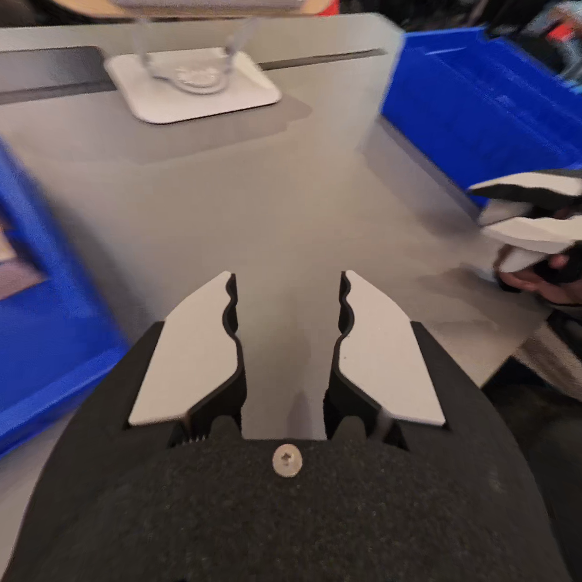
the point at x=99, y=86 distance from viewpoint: 347 millimeters
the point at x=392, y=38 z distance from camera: 597 millimeters
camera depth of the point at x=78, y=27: 396 millimeters
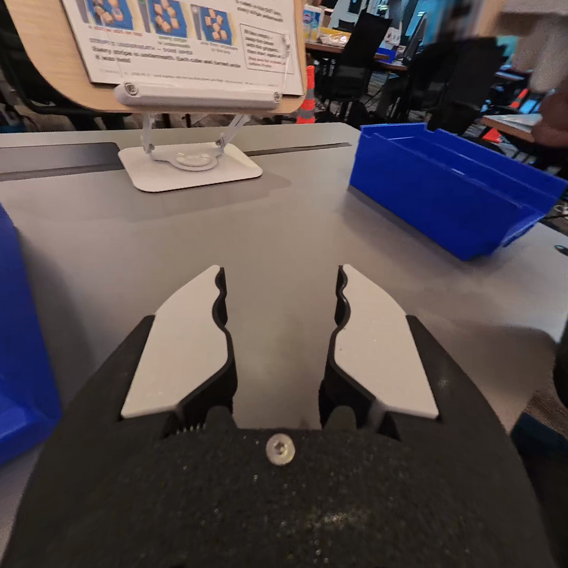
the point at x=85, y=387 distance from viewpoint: 65 millimeters
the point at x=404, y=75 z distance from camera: 2981 millimeters
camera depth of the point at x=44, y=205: 314 millimeters
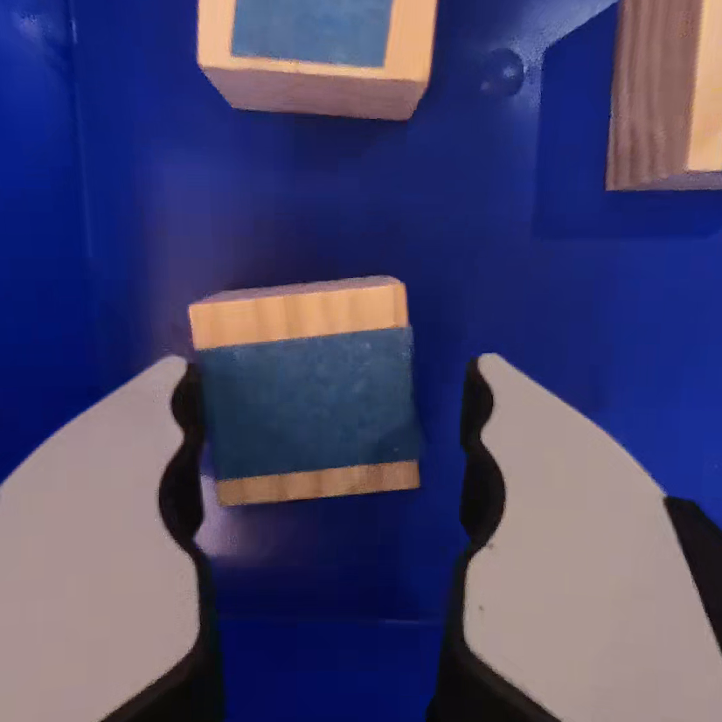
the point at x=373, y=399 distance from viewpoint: 129 millimeters
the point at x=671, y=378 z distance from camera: 170 millimeters
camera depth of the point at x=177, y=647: 69 millimeters
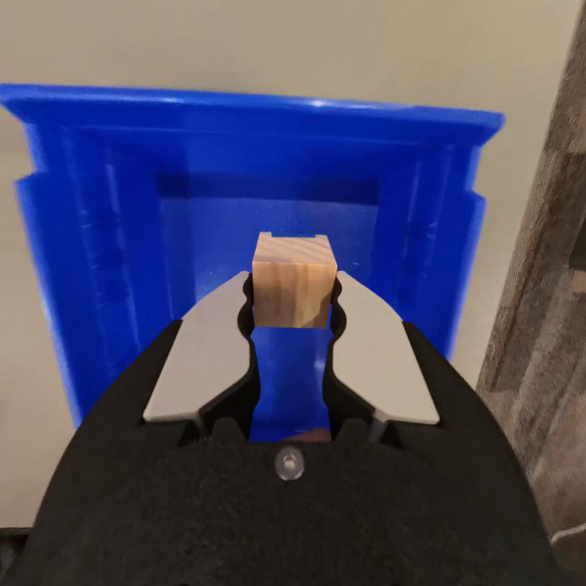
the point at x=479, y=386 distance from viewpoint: 1140 millimeters
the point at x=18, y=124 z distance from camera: 186 millimeters
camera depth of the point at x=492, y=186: 213 millimeters
